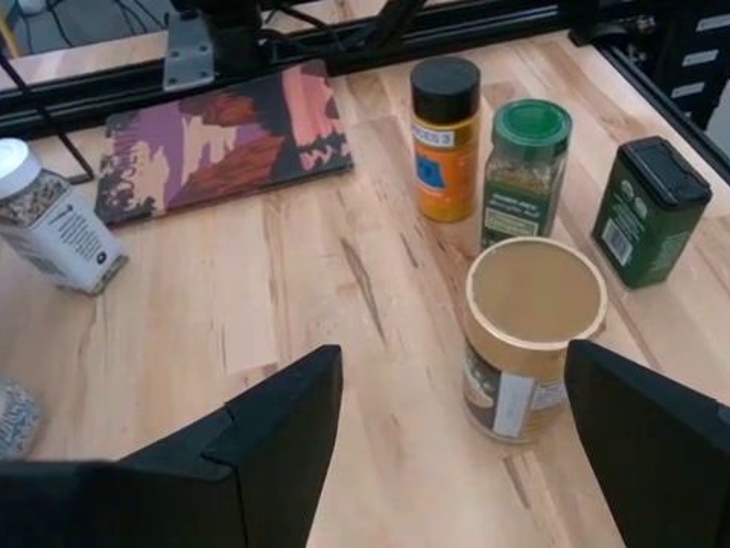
So how far away from us is the spot at pixel [656, 264] in this picture? Reply in plain English.

About 0.292 m from the camera.

Please report the distance between the lens and the spot at pixel [647, 477]. Reply in plain English.

0.072 m, roughly.

How far are the spot at pixel [470, 510] and the spot at pixel [367, 341] from each other? Reply in plain English.

Just about 0.119 m.

Has the spot at pixel [720, 58] got more than 0.31 m of space between it and the camera?

Yep.

